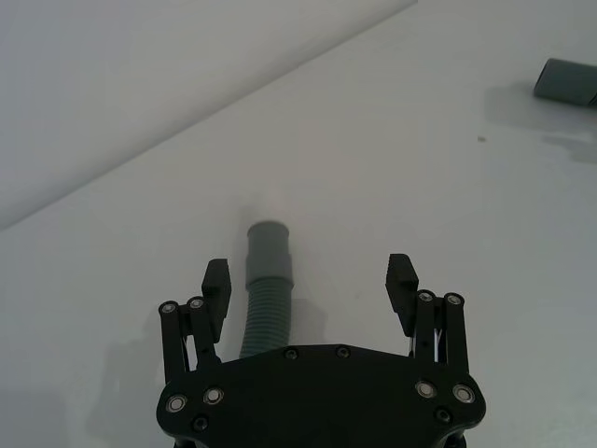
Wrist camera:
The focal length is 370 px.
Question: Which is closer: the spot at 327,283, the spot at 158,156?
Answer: The spot at 327,283

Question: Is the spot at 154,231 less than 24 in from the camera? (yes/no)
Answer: Yes

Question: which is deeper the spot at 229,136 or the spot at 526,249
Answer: The spot at 229,136

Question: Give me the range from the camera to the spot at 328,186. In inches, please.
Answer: Approx. 10.0 in

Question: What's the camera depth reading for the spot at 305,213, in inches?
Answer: Approx. 9.4 in

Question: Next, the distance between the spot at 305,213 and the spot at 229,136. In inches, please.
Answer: Approx. 3.9 in

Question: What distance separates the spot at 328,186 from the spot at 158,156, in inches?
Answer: Approx. 5.5 in

